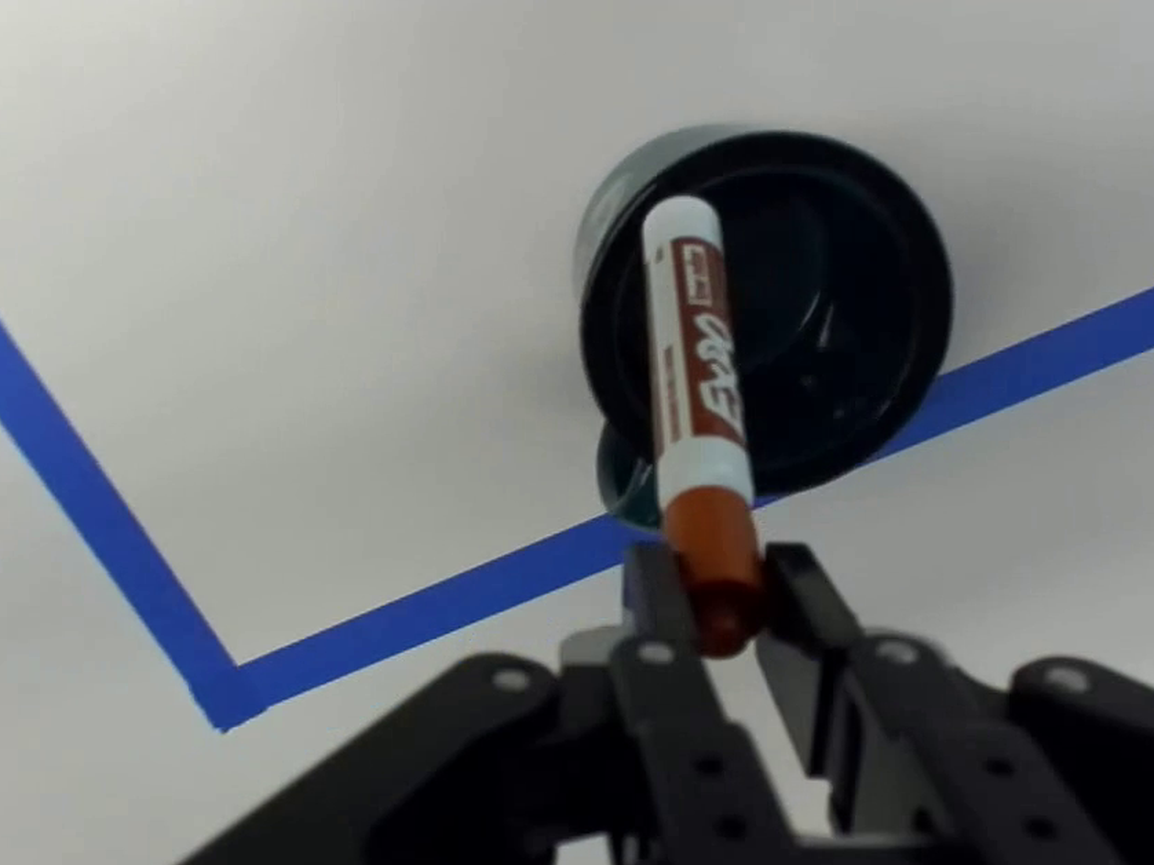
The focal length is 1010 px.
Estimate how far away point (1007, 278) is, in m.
0.374
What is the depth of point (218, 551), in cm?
40.6
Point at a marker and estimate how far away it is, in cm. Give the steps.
Location: (697, 338)
Edges: (653, 431), (744, 422)
Size in pixels = sqrt((744 - 653)^2 + (431 - 422)^2) = 91 px
Actual size: about 1.8 cm
Distance = focal length * actual size / size in pixels = 1010 * 1.8 / 91 = 20.0 cm
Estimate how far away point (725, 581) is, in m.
0.171
